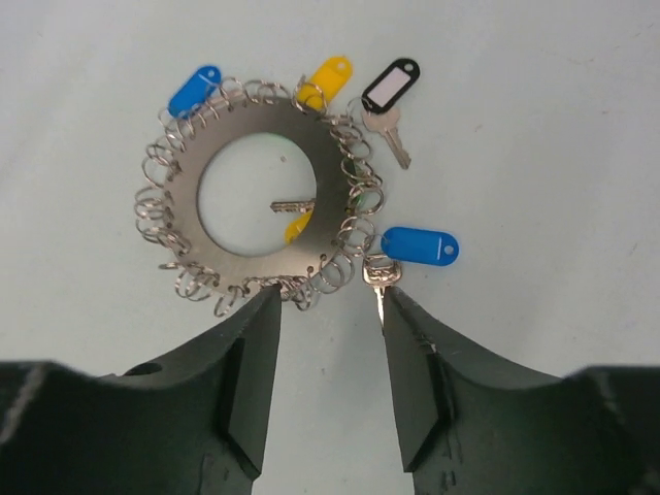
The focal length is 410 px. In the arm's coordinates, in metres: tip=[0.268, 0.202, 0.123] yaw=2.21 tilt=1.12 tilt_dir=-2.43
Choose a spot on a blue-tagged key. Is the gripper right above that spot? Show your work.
Blue-tagged key: at (404, 244)
Going straight down, the gripper lands at: (359, 315)
Gap right in the picture ≈ 0.030 m
Gap up in the picture ≈ 0.044 m
Picture right, in the arm's axes = (cos(yaw), sin(yaw)) = (cos(2.21), sin(2.21)) = (-0.597, 0.803)
Picture up, in the arm's axes = (-sin(yaw), cos(yaw)) = (-0.803, -0.597)
Move = gap right · picture right + gap up · picture up = 0.030 · (-0.597, 0.803) + 0.044 · (-0.803, -0.597) = (-0.053, -0.002) m
New position = tip + move = (0.268, 0.202) + (-0.053, -0.002) = (0.215, 0.200) m
Length of the move = √((-0.053)² + (-0.002)²) = 0.053 m
Lined up (within 0.02 m)? 0.053 ≥ 0.02, so no
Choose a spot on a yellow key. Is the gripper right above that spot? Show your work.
Yellow key: at (299, 224)
Going straight down, the gripper lands at: (359, 315)
Gap right in the picture ≈ -0.039 m
Gap up in the picture ≈ 0.061 m
Picture right, in the arm's axes = (cos(yaw), sin(yaw)) = (cos(2.21), sin(2.21)) = (-0.597, 0.803)
Picture up, in the arm's axes = (-sin(yaw), cos(yaw)) = (-0.803, -0.597)
Move = gap right · picture right + gap up · picture up = -0.039 · (-0.597, 0.803) + 0.061 · (-0.803, -0.597) = (-0.026, -0.068) m
New position = tip + move = (0.268, 0.202) + (-0.026, -0.068) = (0.242, 0.134) m
Length of the move = √((-0.026)² + (-0.068)²) = 0.073 m
Lined up (within 0.02 m)? 0.073 ≥ 0.02, so no
